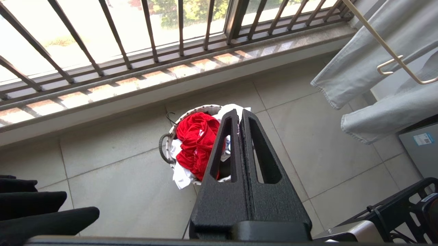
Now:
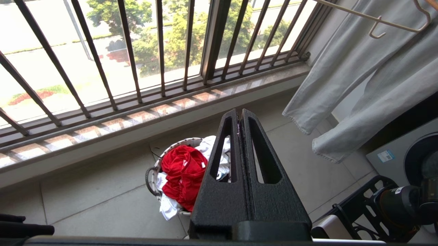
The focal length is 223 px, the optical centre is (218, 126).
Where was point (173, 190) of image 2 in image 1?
[187, 160]
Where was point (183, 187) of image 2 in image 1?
[198, 158]
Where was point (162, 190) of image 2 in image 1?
[175, 159]
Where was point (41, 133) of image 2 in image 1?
[54, 89]
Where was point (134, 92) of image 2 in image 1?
[150, 49]
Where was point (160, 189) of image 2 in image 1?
[174, 157]
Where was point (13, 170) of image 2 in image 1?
[31, 125]
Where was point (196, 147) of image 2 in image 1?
[214, 116]
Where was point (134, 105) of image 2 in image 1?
[150, 64]
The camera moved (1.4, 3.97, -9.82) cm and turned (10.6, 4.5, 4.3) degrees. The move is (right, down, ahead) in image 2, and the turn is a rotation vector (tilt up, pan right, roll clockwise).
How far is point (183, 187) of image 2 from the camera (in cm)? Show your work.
In image 1: (198, 158)
Lens distortion: small
With the camera's turn undone = (198, 158) rotated by (-10.6, -4.5, -4.3) degrees = (183, 205)
Shift in y = 205 - 187 = 18 px
Pixels from centre = 205 - 126 = 79 px
Depth = (focal length * move down - pixels from centre * move ahead) / shift = (223 * 3.97 - 79 * (-9.82)) / 18 = (885.31 - (-775.78)) / 18 = 1661.09 / 18 = 92.3 cm
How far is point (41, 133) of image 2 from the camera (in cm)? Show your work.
In image 1: (54, 89)
Lens distortion: small
With the camera's turn undone = (54, 89) rotated by (-10.6, -4.5, -4.3) degrees = (26, 143)
Shift in x = 26 - 41 = -15 px
Pixels from centre = 26 - 218 = -192 px
Depth = (focal length * move right - pixels from centre * move ahead) / shift = (223 * 1.4 - (-192) * (-9.82)) / (-15) = (312.2 - 1885.44) / (-15) = -1573.24 / (-15) = 104.9 cm
